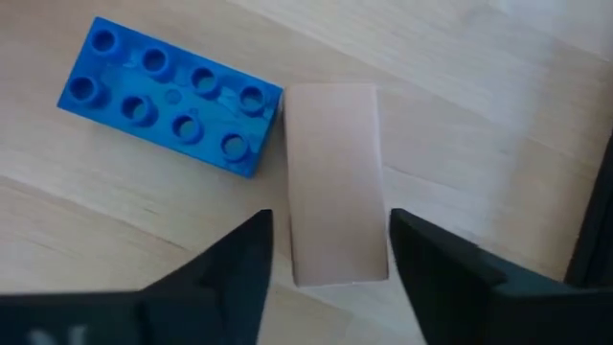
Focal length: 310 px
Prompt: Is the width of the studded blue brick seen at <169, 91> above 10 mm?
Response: Yes.

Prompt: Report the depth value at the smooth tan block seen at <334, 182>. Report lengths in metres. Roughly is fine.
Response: It's 0.09 m away.

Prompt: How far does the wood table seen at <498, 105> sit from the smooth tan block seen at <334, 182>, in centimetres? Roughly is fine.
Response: Roughly 9 cm.

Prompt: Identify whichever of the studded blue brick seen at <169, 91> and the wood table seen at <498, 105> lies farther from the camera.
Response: It's the wood table.

